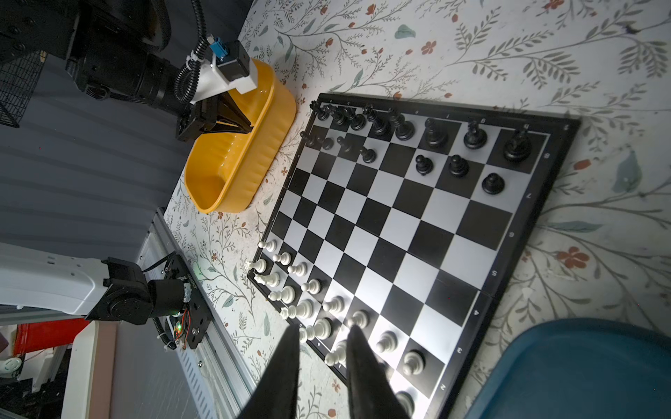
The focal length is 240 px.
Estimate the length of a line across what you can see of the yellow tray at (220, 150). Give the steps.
Physical size ≈ 23.3 cm
Edges: (201, 211), (275, 75)
Size in the image = √((275 - 201)² + (211 - 75)²) = 155 px
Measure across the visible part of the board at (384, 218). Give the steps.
Physical size ≈ 27.5 cm
Edges: (287, 175), (510, 276)
Size in the image = √((510 - 287)² + (276 - 175)²) = 245 px
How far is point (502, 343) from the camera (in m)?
0.188
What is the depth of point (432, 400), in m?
0.195
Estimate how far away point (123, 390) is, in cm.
55.2
